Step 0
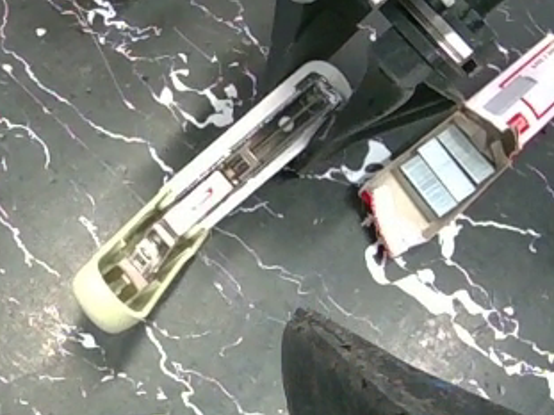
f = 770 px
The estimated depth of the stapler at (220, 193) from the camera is 35cm.
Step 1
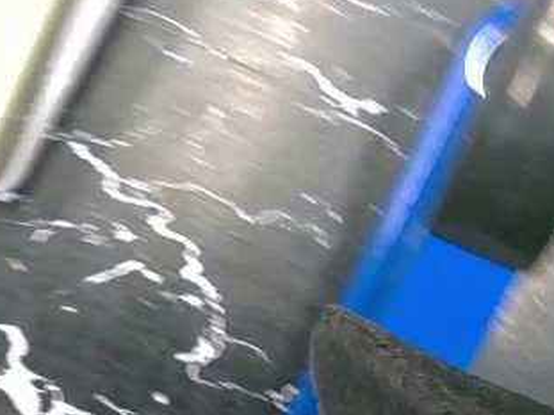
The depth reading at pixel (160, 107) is 24cm.
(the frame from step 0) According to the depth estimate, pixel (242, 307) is 38cm from the camera.
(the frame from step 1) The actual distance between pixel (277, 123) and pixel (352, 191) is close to 3cm.
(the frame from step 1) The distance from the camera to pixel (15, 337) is 23cm.
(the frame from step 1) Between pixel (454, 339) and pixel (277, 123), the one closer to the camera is pixel (454, 339).
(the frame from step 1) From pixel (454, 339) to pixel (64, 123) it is 13cm.
